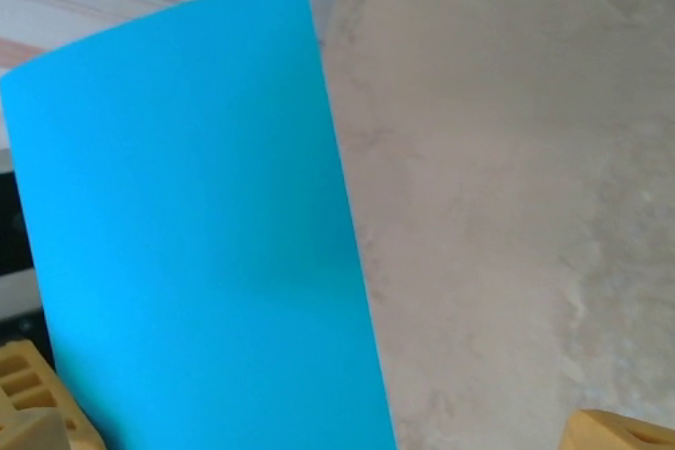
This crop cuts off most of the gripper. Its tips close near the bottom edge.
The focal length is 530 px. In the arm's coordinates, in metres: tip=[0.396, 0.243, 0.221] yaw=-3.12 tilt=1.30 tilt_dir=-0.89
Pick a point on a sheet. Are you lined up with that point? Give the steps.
Sheet: pixel (205, 299)
Spot straight below the gripper: right of the picture
Gap right in the picture ≈ -0.043 m
Gap up in the picture ≈ 0.035 m
Picture right, in the arm's axes = (cos(yaw), sin(yaw)) = (cos(-3.12), sin(-3.12)) = (-1.000, -0.022)
Picture up, in the arm's axes = (-sin(yaw), cos(yaw)) = (0.022, -1.000)
Move = gap right × picture right + gap up × picture up = -0.043 × (-1.000, -0.022) + 0.035 × (0.022, -1.000) = (0.044, -0.034) m
Target = tip + move = (0.396, 0.243) + (0.044, -0.034) = (0.440, 0.209) m
Distance to move = √(0.044² + (-0.034)²) = 0.056 m
Lined up (within 0.02 m)? 0.056 ≥ 0.02, so no
